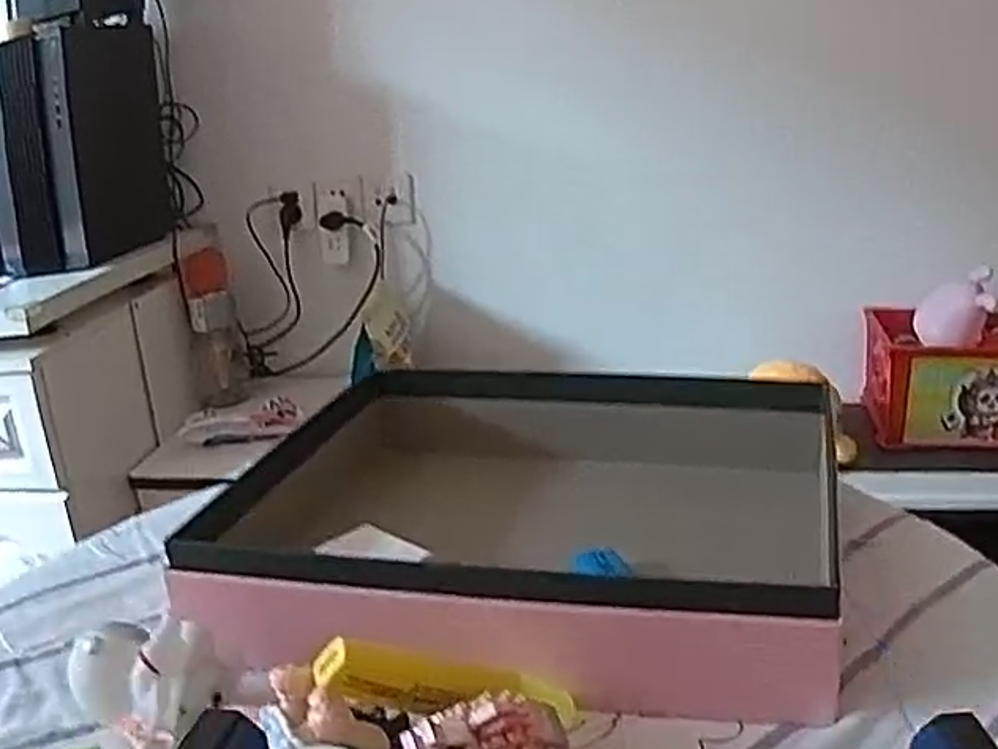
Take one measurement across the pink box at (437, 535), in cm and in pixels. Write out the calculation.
Real span ~ 31.2 cm
Edge pixels: (189, 523), (836, 556)
Span in pixels = sqrt((836 - 189)**2 + (556 - 523)**2) = 648 px
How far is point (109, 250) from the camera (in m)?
1.338
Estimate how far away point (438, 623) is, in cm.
37.3
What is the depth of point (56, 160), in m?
1.223
